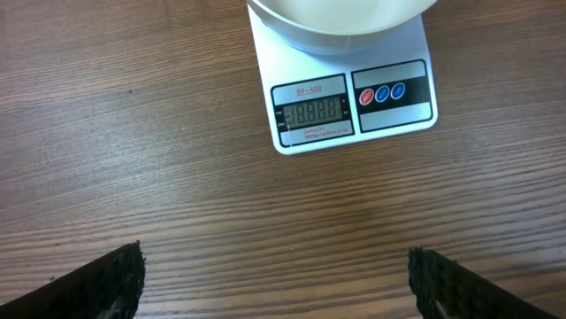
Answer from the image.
**The gripper needs to line up with the scale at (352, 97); what side-to-side move does that take in cm?**
Right 6.2 cm.

**Determine if the end effector, advanced 7 cm along its pointing direction, would still be short of the scale.**
Yes.

**Quick one: in the hand's frame, is the scale up or down from the tool line, and how far in cm?**
Up 0.9 cm.

